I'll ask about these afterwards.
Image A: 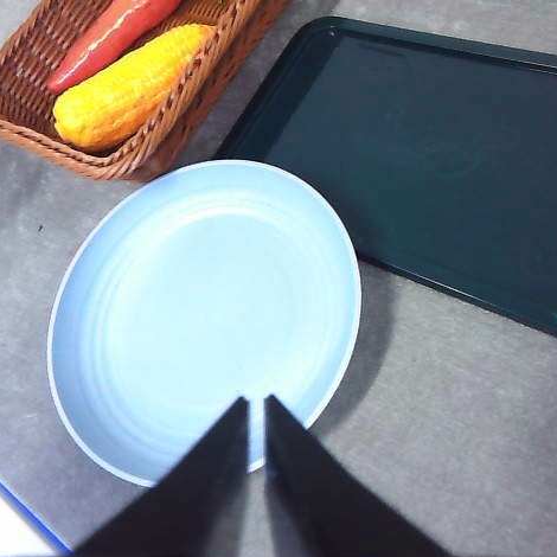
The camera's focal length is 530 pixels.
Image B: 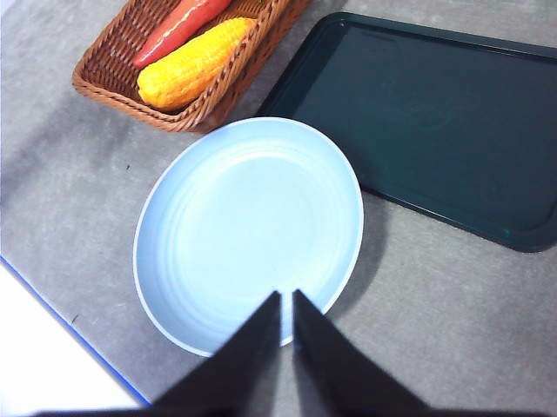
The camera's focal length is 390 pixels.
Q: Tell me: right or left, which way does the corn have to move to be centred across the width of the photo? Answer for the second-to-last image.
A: right
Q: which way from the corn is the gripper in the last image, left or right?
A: right
